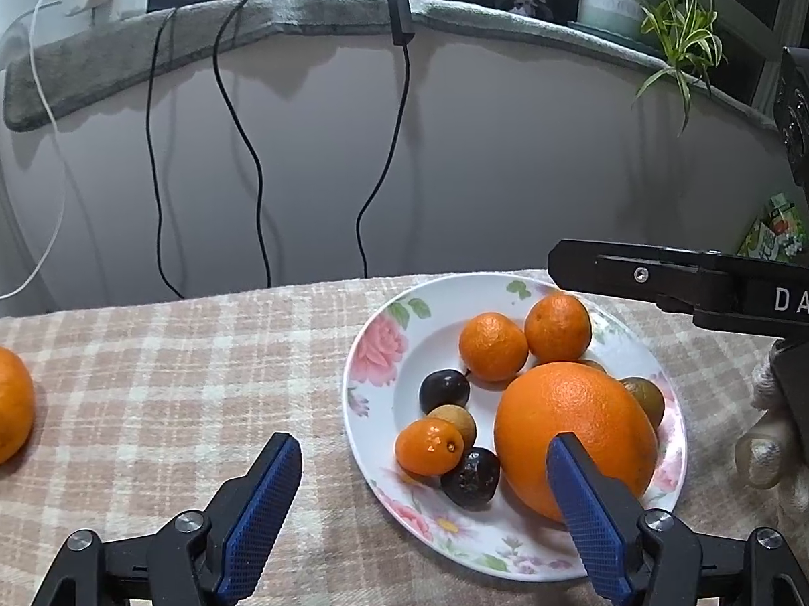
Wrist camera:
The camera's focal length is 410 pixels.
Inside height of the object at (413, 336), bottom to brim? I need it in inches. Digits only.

1.2

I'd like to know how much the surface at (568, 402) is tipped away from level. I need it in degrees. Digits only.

21

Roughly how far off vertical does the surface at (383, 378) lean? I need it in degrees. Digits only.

53

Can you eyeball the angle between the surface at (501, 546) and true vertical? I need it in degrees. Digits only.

57

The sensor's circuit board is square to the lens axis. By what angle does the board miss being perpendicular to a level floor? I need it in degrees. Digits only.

41

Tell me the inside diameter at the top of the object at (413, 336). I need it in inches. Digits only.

6.6

